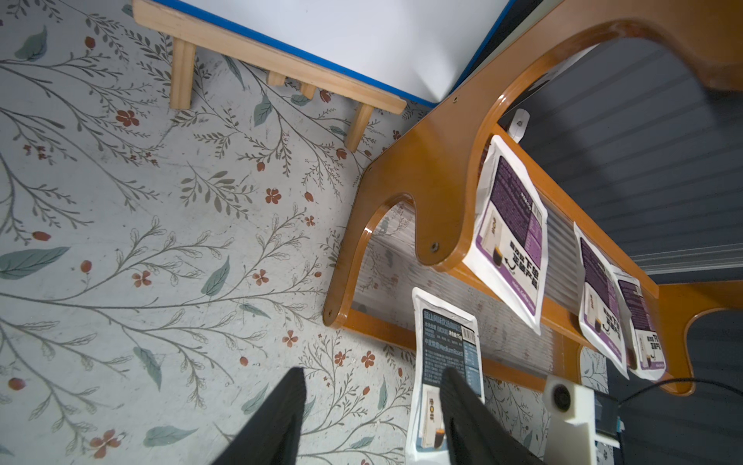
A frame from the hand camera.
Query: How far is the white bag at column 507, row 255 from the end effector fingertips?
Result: Looks like 137 millimetres.
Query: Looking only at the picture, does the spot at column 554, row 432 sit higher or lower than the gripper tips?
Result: In the picture, the spot at column 554, row 432 appears lower than the gripper tips.
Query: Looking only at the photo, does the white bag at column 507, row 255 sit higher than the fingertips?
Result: Yes.
